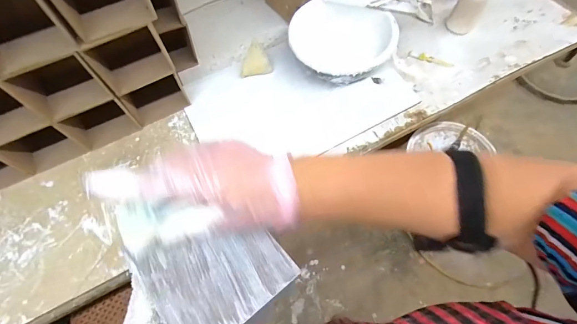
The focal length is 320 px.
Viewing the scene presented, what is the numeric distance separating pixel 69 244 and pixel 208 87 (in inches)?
15.96

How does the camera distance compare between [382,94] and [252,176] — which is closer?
[252,176]

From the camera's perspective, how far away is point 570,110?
1.539 m

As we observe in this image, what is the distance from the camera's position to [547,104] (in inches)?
60.09

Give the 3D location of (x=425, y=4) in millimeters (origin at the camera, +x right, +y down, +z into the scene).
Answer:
(335, -385, 773)

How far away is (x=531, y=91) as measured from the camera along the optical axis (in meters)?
1.476

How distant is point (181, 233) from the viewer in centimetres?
24.5

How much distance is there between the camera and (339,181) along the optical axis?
9.95 inches

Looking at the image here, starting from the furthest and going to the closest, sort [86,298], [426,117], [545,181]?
[426,117], [86,298], [545,181]

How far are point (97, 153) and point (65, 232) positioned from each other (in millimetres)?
163

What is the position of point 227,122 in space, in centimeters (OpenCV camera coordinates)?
(-13.3, -8.6, 68.2)

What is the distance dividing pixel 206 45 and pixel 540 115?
1655 mm

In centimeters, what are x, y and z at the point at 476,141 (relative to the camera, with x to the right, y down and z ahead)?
(63.1, -6.8, 106.1)

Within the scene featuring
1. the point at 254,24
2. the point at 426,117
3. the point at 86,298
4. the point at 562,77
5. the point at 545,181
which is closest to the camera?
the point at 545,181

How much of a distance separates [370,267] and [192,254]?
1.070 metres

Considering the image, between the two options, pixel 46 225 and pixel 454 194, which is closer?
pixel 454 194

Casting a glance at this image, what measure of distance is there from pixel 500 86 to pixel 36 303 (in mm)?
1745

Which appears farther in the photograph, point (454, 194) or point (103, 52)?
point (103, 52)

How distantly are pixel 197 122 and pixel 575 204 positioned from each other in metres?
0.611

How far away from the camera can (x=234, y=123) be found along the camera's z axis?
68.5cm

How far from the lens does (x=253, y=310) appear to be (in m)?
0.250

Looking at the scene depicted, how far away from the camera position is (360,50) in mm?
642

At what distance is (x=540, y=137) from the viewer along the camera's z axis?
4.677ft
